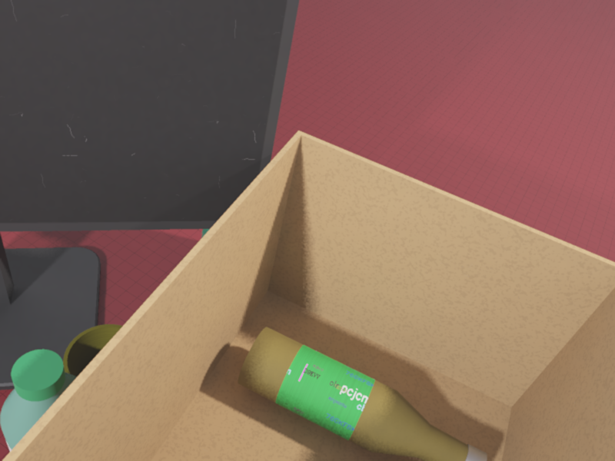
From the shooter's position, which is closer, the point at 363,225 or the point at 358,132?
the point at 363,225

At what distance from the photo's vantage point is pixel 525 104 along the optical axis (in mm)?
1109

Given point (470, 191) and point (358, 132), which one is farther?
point (358, 132)

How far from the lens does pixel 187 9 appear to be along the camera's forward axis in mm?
388

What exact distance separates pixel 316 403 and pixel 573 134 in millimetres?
801

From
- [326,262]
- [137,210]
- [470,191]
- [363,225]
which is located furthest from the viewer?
[470,191]

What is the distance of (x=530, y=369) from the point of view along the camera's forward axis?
22.18 inches

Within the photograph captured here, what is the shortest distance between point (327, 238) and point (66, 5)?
1.004 feet

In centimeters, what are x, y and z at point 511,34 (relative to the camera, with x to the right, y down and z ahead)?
(47.8, -45.8, 134.5)

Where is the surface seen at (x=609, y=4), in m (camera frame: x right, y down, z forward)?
(0.864, -0.648, 1.645)

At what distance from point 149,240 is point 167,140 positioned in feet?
0.81

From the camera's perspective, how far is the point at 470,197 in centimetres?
86.2

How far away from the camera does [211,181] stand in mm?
500

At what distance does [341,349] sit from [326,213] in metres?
0.16

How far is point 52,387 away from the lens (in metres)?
0.36

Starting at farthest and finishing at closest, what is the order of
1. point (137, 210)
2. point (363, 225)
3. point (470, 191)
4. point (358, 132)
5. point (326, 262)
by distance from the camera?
point (358, 132) > point (470, 191) > point (326, 262) > point (363, 225) > point (137, 210)

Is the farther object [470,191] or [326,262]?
[470,191]

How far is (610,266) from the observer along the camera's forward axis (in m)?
0.46

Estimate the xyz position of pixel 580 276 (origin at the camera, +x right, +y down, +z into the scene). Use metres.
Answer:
(0.226, 0.038, 0.477)

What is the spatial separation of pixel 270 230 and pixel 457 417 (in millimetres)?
271

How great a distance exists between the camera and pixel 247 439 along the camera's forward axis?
527 mm

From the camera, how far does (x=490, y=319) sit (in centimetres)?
54.5

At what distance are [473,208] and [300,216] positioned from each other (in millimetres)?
168
